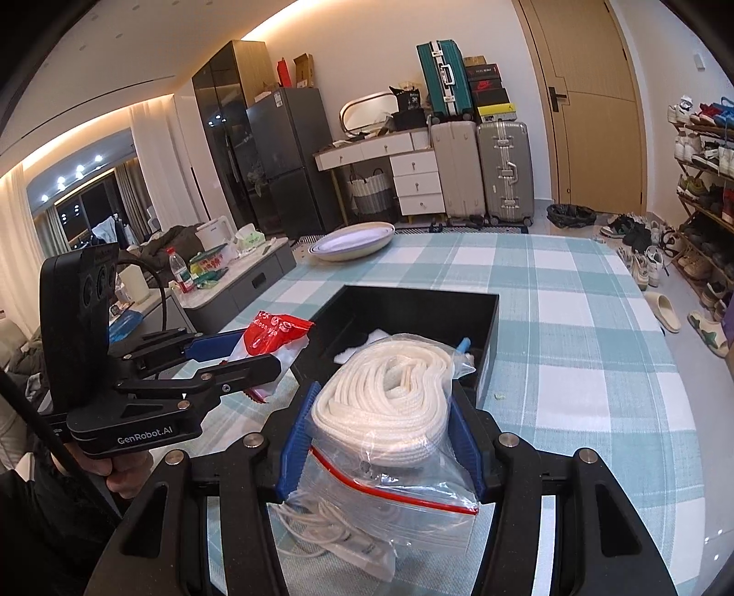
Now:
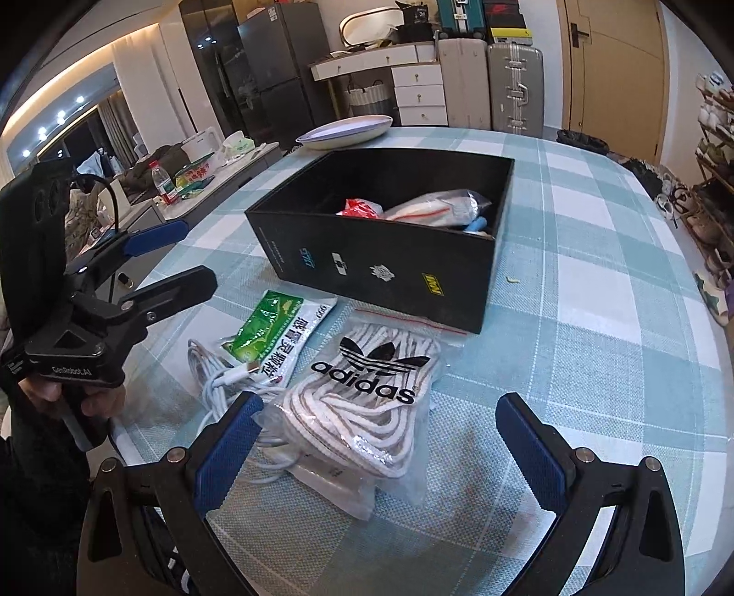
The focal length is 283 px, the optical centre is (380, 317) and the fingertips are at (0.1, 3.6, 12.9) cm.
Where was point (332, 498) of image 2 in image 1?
[364, 567]
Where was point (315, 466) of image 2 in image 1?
[351, 547]
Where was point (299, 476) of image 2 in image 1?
[339, 554]
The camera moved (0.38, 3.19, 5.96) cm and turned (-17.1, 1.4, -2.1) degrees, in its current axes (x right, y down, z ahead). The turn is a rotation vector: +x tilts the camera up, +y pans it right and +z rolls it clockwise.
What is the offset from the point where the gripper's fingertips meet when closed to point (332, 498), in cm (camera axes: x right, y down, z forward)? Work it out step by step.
Match in image 1: (364, 567)
Lens distortion: too large to triangulate
Depth by eye ≈ 11.5 cm
Right of the camera ≈ -2.3 cm
Down from the camera ≈ 8.7 cm
From the fingertips = (right, down, depth) - fingertips = (-2.3, 8.7, 11.5) - (0.1, 3.6, 12.9) = (-2.4, 5.1, -1.4) cm
Is that point where the fingertips would close? no
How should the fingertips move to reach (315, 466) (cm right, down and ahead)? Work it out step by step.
Match in image 1: (351, 547)
Lens distortion: too large to triangulate
Depth by eye ≈ 12.7 cm
Right of the camera ≈ -3.3 cm
Down from the camera ≈ 7.6 cm
From the fingertips = (right, down, depth) - fingertips = (-3.3, 7.6, 12.7) - (0.1, 3.6, 12.9) = (-3.4, 4.0, -0.2) cm
Is that point where the fingertips would close? no
